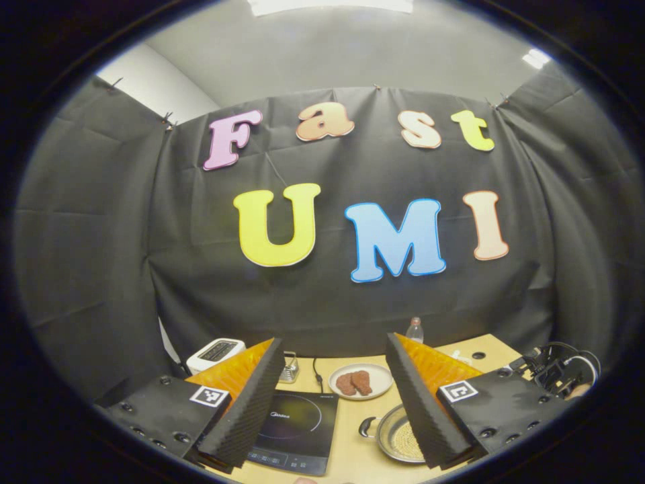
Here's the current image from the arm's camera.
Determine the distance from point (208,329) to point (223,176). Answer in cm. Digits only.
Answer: 80.4
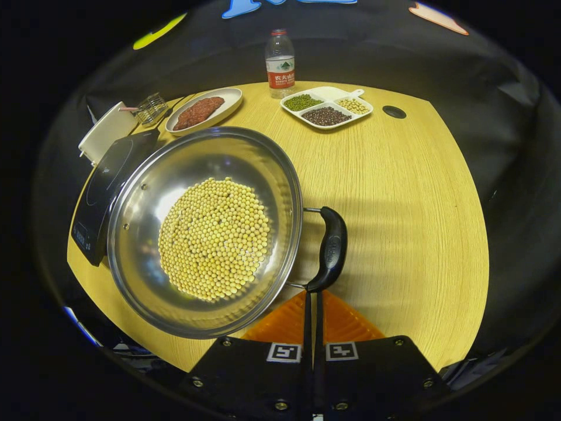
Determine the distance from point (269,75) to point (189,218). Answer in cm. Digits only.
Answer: 37.7
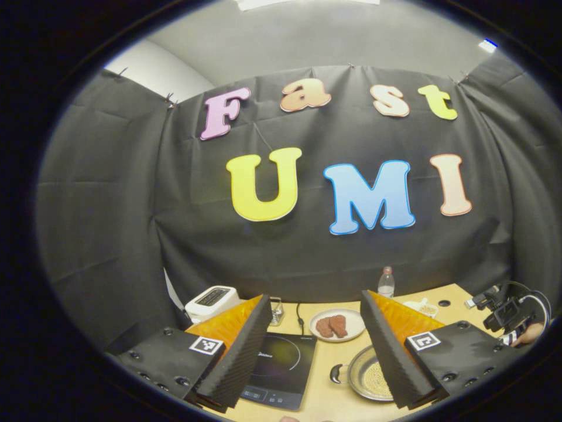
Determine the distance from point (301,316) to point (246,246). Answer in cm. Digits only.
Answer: 43.6
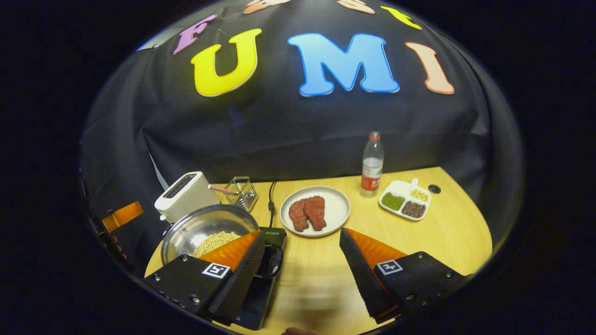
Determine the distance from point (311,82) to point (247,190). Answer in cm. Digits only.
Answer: 49.1
